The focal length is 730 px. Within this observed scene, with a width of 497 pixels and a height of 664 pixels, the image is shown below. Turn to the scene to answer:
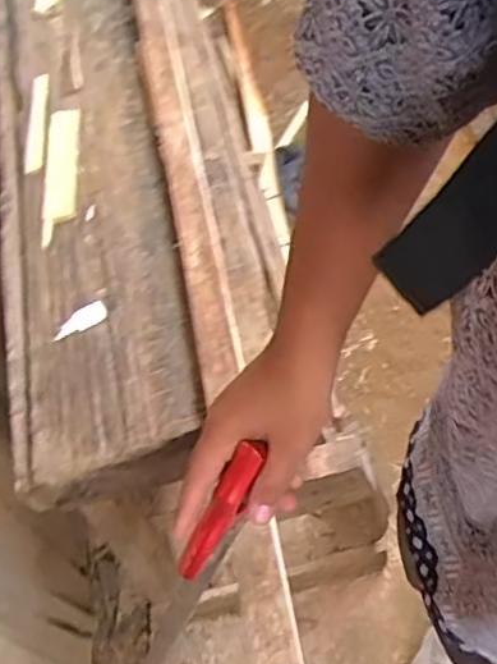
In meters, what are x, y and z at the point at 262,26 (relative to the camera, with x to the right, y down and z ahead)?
(0.044, -0.940, 2.277)

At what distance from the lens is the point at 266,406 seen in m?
0.476

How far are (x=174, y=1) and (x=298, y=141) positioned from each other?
70.0cm

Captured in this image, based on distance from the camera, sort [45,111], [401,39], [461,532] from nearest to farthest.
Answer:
[401,39] → [461,532] → [45,111]

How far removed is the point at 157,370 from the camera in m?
0.793

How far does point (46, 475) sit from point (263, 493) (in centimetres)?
33.6

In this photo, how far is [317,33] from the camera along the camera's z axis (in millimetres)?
360

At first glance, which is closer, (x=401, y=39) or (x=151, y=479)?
(x=401, y=39)

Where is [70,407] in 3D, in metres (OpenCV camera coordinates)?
(-0.190, 0.081, 0.781)

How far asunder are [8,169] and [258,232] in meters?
0.395

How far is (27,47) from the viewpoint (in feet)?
3.985

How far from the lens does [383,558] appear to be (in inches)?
48.61

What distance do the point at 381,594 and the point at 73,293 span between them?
2.531 feet

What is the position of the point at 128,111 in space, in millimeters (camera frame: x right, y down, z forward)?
(-176, -323, 1085)

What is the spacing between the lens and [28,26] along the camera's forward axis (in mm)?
1272

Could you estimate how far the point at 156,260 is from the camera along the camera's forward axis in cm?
89.3

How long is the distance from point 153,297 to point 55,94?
1.581 ft

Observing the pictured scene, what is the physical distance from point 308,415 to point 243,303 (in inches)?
14.04

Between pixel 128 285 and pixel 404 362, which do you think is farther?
pixel 404 362

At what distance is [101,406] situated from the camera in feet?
2.556

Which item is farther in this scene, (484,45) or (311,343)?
(311,343)

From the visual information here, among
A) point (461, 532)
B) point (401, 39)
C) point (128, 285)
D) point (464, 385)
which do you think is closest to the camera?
point (401, 39)

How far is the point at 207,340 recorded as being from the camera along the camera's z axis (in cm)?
76.3
